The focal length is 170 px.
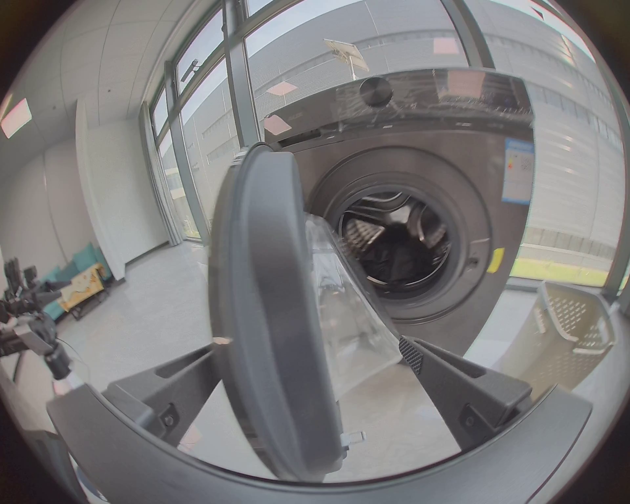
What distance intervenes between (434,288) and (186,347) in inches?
43.79

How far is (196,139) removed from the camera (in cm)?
150.5

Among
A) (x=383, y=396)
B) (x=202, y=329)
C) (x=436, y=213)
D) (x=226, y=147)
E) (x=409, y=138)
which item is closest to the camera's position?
(x=409, y=138)

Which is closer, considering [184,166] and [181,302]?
[181,302]

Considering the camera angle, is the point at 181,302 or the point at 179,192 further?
the point at 179,192

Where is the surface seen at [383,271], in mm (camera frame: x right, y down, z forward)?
(198, 57, 480)

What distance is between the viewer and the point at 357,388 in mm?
480

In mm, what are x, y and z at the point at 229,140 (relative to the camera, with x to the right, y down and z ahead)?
(-767, -991, 1257)

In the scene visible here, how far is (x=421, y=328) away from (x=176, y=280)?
1.96 metres

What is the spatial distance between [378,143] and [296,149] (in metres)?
0.18

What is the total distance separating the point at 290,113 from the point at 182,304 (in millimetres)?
1390

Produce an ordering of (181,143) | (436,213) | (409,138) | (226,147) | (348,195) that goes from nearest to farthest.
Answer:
1. (409,138)
2. (436,213)
3. (348,195)
4. (226,147)
5. (181,143)

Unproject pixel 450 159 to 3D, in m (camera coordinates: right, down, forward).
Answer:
(0.227, -0.156, 0.218)

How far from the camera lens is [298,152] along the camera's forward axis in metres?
0.35

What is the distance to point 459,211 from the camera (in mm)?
251

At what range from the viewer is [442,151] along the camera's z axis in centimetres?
21.9

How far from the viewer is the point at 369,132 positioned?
0.26 meters

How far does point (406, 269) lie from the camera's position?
0.45 metres

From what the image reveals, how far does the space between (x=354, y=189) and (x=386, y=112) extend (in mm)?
162

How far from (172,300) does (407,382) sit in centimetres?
162.7

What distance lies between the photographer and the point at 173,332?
2.604 feet

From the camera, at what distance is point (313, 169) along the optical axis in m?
0.36

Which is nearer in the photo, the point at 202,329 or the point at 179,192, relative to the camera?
the point at 202,329
